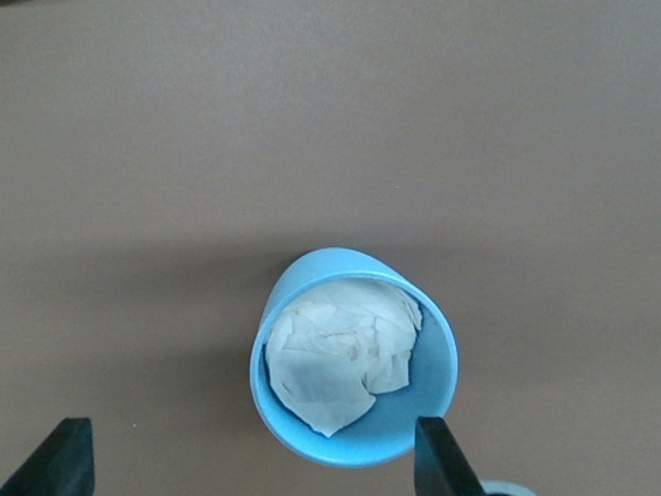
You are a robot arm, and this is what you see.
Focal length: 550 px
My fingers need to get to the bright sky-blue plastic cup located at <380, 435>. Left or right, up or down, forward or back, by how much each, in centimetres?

right: 4.8 cm, down: 3.1 cm, forward: 5.9 cm

